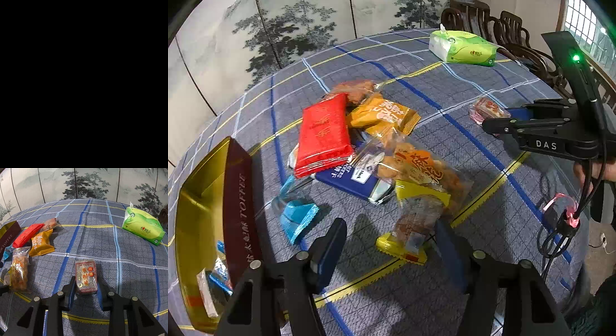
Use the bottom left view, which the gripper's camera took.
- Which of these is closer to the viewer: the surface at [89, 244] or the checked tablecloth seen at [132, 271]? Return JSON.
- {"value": "checked tablecloth seen at [132, 271]"}
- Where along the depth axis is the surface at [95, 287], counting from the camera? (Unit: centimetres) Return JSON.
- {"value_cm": 9.8}
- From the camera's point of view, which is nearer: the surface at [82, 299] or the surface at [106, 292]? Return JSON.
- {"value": "surface at [106, 292]"}
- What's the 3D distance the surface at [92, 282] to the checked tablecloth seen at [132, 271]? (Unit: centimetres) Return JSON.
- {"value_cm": 8.4}
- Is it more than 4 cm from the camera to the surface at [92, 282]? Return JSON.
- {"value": true}
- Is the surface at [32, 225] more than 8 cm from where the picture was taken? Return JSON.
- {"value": true}
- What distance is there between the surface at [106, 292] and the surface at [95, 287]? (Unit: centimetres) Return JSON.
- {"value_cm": 2.4}
